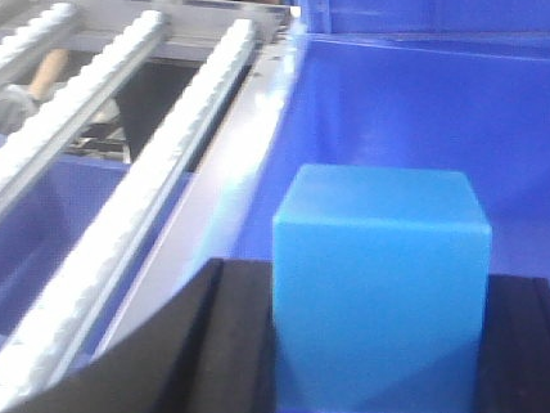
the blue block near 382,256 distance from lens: 0.098 meters
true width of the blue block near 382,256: 0.033 meters
